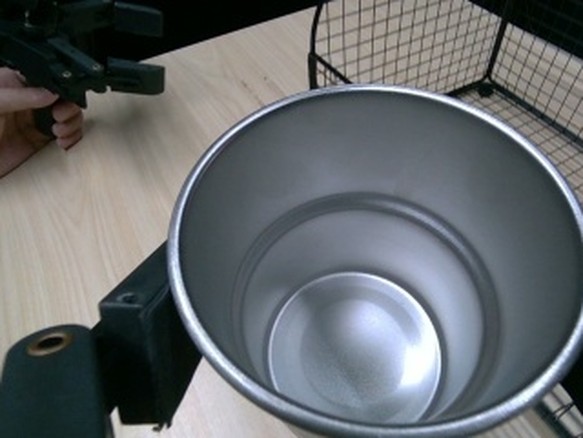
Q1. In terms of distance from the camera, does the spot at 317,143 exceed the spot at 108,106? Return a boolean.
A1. false

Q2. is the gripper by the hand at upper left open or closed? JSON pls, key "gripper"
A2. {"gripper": "open"}

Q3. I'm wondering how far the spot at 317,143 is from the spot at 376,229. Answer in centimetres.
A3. My estimate is 3.2 cm.

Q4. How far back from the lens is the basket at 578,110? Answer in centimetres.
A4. 35.8 cm or so.

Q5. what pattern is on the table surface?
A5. light wood grain

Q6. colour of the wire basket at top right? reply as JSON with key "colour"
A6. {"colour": "black"}

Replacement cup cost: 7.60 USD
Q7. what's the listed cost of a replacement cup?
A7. The replacement cup costs 7.60 USD.

